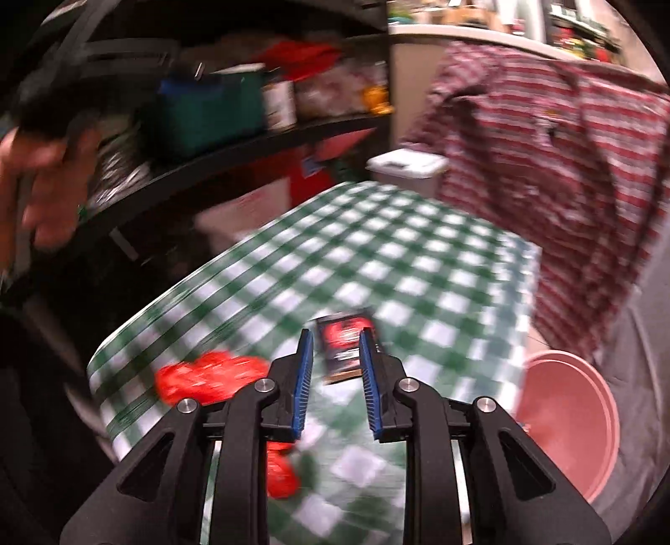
Distance of point (224,126) from the lens in mm?
406

Measure how far point (207,392) and point (415,87) are from each other. Use mm.
962

Length of the straight line joining point (224,126) and point (318,202) in mm?
258

How far from the camera would you say point (237,354) is in mm?
262

Point (207,392) and point (192,185): which of them is farther from the lens?
point (192,185)

